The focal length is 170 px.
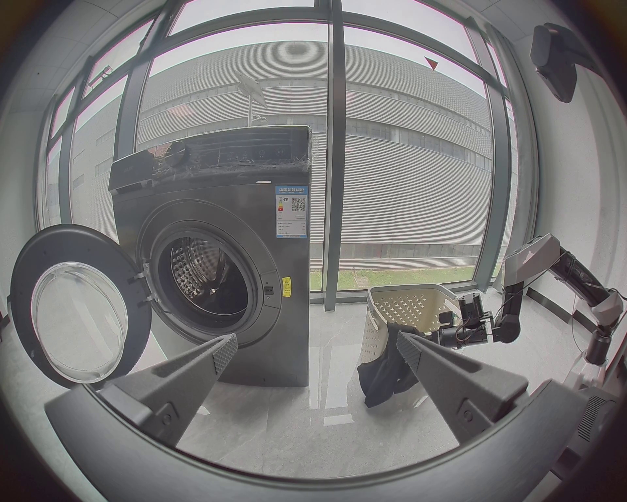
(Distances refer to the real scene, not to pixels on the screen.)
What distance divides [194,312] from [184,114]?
1191 mm

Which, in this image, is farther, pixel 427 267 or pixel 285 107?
pixel 427 267

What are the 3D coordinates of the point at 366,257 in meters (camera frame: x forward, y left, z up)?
(1.100, -0.356, -0.042)

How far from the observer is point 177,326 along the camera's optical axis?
44.0 centimetres

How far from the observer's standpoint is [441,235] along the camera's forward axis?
109.6 centimetres

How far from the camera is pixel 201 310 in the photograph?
0.497m

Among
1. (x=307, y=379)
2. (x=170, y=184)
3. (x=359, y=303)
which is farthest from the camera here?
(x=359, y=303)

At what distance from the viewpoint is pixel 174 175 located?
295 millimetres

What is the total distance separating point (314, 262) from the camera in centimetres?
107.6

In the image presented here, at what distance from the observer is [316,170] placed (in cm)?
89.7

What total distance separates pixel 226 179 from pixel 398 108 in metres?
1.127

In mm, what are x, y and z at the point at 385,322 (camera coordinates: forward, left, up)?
(461, -216, -213)

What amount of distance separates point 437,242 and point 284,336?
4.123 ft

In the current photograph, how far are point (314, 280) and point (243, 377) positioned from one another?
711 millimetres

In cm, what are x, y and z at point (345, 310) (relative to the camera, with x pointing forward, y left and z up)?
(106.0, -21.1, -38.7)

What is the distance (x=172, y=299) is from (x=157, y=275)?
9.5 centimetres

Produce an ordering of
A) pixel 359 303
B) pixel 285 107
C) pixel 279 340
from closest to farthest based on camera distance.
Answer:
pixel 279 340, pixel 285 107, pixel 359 303

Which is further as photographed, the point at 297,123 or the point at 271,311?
the point at 297,123

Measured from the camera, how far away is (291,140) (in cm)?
30.1

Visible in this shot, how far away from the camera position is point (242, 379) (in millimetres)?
521

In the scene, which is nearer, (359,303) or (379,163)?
(379,163)

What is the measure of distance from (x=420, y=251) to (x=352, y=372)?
0.945 m

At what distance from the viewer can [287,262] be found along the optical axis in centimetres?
38.2
